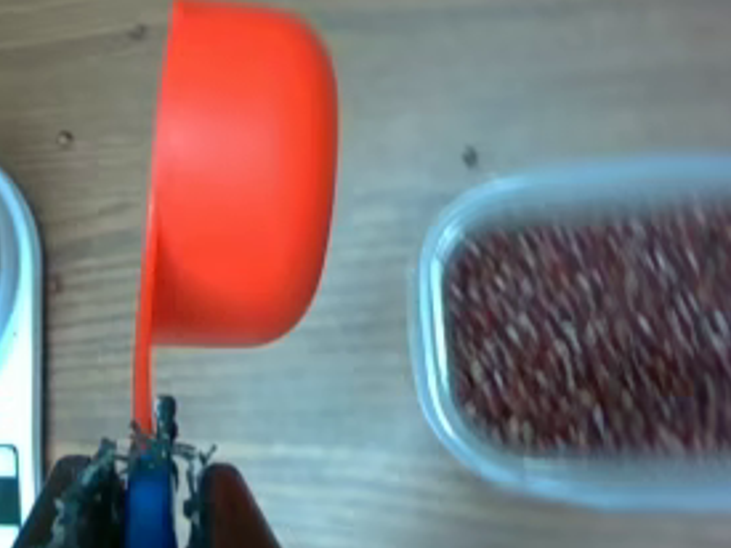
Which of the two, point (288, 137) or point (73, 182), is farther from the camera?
point (73, 182)

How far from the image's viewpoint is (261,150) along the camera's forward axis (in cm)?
13.0

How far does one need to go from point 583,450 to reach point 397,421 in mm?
79

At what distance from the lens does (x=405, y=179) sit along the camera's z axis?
0.419m

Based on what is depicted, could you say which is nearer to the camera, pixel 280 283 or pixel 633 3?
pixel 280 283

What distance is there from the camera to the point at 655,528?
1.289 feet

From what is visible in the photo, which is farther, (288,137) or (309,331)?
(309,331)

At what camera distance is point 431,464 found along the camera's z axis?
403mm

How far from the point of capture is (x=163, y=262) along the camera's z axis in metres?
0.128

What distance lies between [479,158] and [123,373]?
7.87 inches

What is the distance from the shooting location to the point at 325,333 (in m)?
0.414

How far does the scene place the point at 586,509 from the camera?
39.6 centimetres

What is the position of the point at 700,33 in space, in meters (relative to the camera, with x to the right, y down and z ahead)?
(0.147, -0.109, 0.417)

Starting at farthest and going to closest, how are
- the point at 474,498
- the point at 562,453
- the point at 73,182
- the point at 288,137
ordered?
the point at 73,182 > the point at 474,498 > the point at 562,453 > the point at 288,137

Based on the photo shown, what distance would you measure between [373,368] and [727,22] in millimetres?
220

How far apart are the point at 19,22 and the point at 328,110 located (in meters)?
0.380

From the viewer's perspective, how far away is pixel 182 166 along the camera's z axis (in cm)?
12.5

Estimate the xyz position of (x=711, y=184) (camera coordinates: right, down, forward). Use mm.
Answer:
(123, -34, 346)

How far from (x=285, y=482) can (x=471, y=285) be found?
0.409ft

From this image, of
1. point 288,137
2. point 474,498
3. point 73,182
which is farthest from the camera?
point 73,182

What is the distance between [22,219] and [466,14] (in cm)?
24.1

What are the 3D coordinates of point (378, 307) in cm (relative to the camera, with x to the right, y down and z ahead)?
(0.5, 1.5, 41.3)

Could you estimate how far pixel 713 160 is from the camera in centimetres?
33.8
